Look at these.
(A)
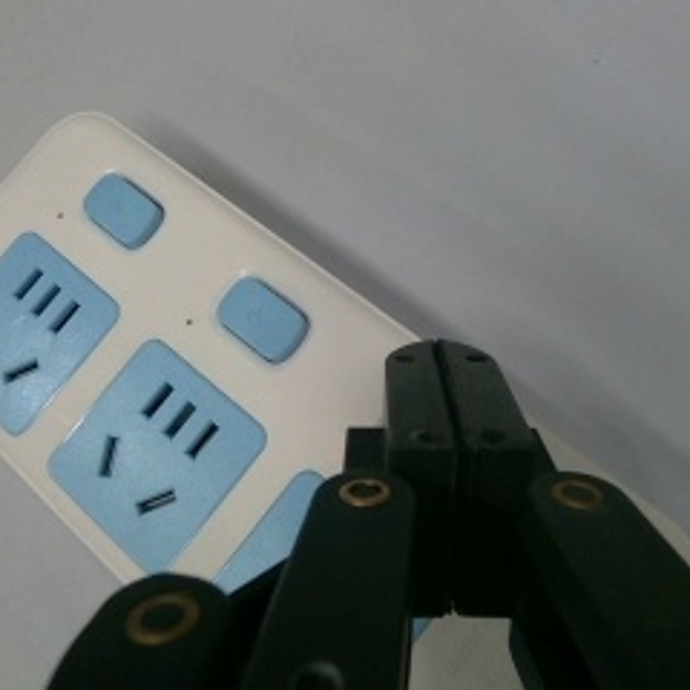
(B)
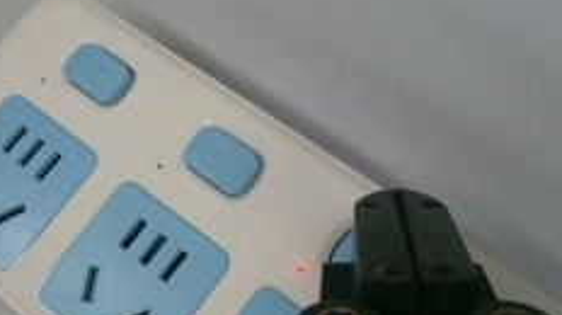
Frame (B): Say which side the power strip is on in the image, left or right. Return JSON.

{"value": "left"}

